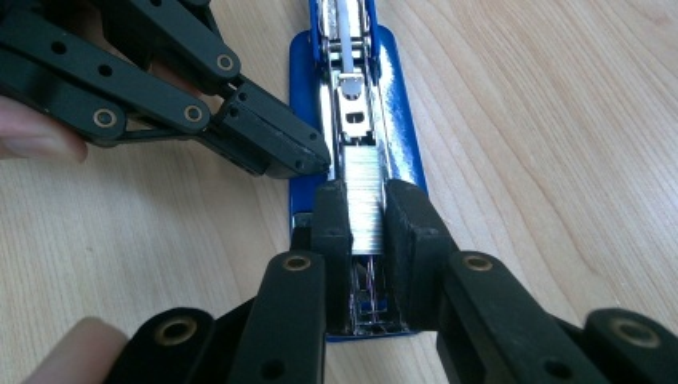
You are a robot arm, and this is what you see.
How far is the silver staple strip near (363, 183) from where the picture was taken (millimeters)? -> Estimated at 101 mm.
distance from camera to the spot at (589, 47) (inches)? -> The spot at (589, 47) sits about 6.5 in away.
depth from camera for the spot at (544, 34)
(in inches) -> It's 6.6 in away.
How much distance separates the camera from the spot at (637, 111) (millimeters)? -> Close to 158 mm.
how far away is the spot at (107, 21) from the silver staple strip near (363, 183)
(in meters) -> approx 0.095 m
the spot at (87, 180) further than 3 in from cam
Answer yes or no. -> Yes
